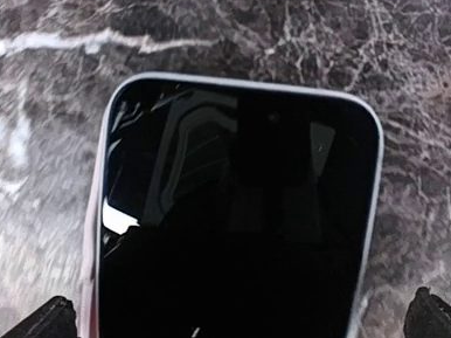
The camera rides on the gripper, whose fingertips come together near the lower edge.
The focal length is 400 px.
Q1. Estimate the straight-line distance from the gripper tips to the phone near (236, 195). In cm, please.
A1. 3.4 cm

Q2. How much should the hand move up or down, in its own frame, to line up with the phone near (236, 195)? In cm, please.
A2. up 2.4 cm

